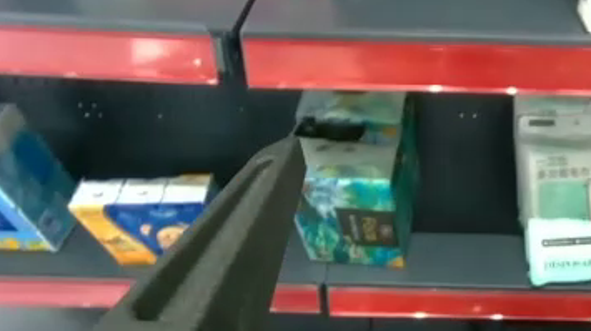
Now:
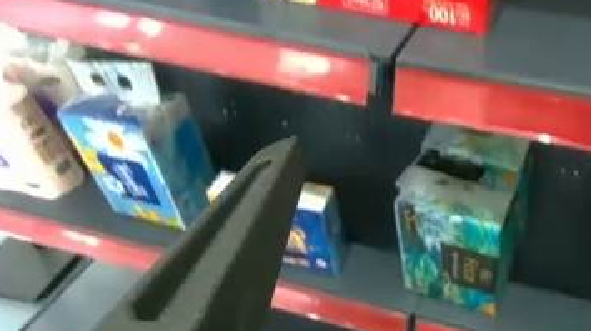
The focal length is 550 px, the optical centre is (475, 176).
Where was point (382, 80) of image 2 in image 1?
[229, 56]
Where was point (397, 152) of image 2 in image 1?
[268, 126]
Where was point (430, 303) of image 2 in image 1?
[338, 269]
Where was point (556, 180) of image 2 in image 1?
[440, 125]
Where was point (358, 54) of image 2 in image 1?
[197, 31]
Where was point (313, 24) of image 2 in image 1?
[140, 5]
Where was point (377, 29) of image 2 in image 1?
[213, 1]
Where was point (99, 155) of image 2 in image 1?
out of view
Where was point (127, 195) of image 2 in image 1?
out of view
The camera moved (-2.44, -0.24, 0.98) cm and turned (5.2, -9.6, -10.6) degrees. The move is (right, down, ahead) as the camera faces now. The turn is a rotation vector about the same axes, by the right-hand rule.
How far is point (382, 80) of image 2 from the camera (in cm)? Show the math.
Match in image 1: (229, 56)
Lens distortion: small
With the camera's turn undone = (229, 56) rotated by (-5.2, 9.6, 10.6) degrees = (355, 80)
Shift in x = 355 - 382 = -27 px
Pixels from centre = 355 - 475 = -120 px
Depth = (focal length * move right - pixels from centre * move ahead) / shift = (550 * (-2.44) - (-120) * 0.98) / (-27) = (-1342 - (-117.6)) / (-27) = -1224.4 / (-27) = 45.3 cm
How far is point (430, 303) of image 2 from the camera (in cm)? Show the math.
Match in image 1: (338, 269)
Lens distortion: small
With the camera's turn undone = (338, 269) rotated by (-5.2, 9.6, 10.6) degrees = (412, 299)
Shift in x = 412 - 430 = -18 px
Pixels from centre = 412 - 475 = -63 px
Depth = (focal length * move right - pixels from centre * move ahead) / shift = (550 * (-2.44) - (-63) * 0.98) / (-18) = (-1342 - (-61.74)) / (-18) = -1280.26 / (-18) = 71.1 cm
